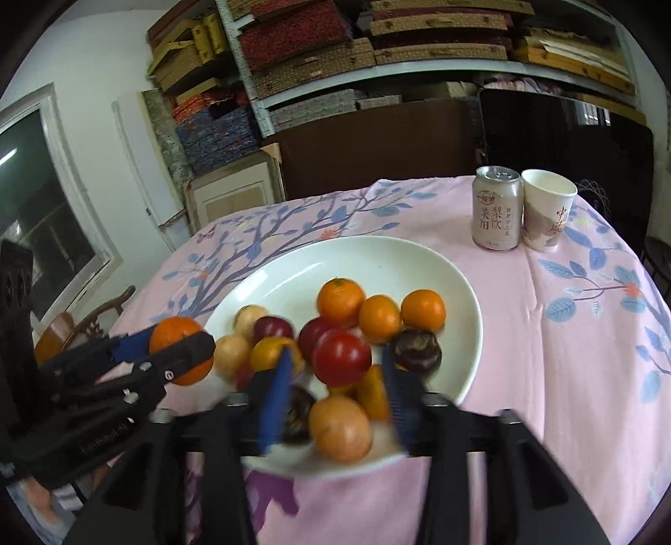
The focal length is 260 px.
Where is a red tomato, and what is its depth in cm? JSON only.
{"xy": [341, 356], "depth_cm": 12.3}
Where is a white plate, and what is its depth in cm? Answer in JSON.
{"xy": [394, 267], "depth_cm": 27.3}
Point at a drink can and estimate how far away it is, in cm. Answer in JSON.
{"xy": [497, 186], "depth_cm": 22.4}
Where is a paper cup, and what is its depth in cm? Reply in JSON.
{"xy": [550, 193], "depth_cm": 18.9}
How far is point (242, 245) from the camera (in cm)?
44.3
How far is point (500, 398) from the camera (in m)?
0.150
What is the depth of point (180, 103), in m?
1.019
